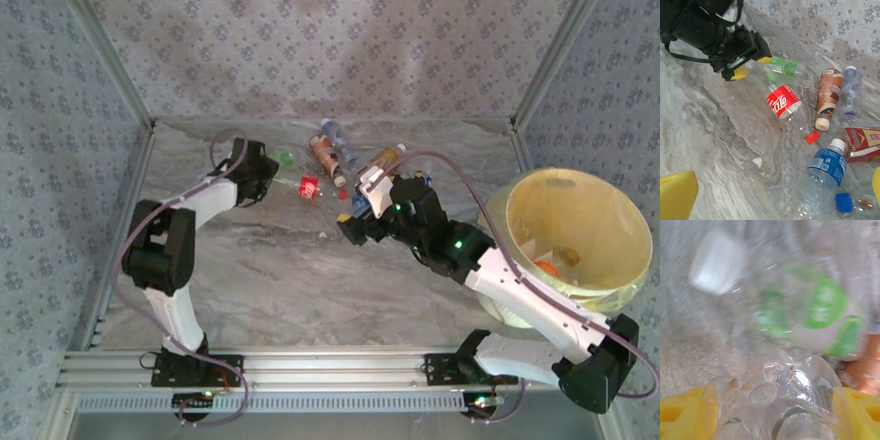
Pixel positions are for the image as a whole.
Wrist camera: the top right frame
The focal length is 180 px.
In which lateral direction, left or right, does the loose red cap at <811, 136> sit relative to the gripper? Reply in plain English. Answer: Easy: right.
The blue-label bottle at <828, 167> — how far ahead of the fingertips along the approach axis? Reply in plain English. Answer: 6.7in along the approach axis.
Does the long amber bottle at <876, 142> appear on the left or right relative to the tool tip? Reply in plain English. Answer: Looks like right.
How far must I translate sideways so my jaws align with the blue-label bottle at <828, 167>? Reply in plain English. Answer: Roughly 3.1in to the right for the blue-label bottle at <828, 167>.
